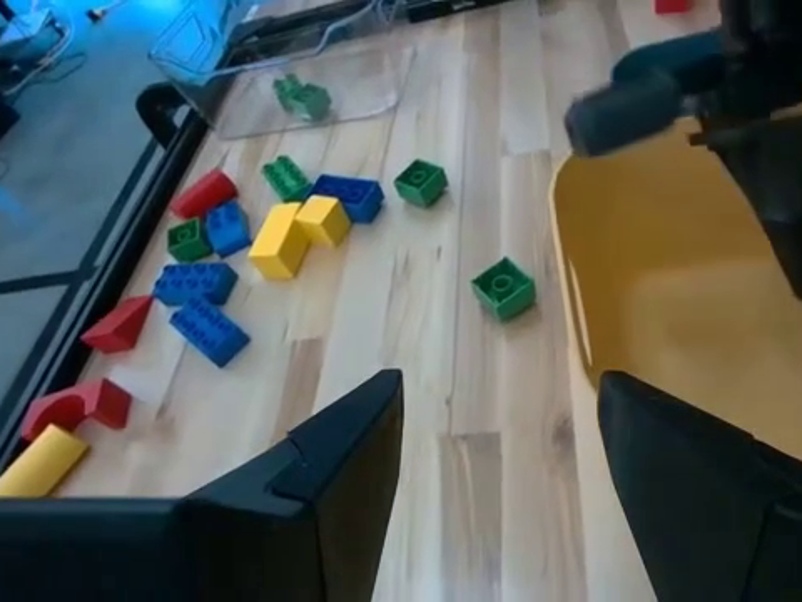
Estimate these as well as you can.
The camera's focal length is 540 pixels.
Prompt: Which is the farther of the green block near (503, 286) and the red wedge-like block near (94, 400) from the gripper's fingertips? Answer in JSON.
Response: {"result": "red wedge-like block"}

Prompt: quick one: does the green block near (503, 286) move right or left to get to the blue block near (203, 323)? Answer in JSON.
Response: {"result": "left"}

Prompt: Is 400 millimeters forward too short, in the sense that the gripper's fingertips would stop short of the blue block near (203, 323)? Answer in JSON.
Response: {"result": false}

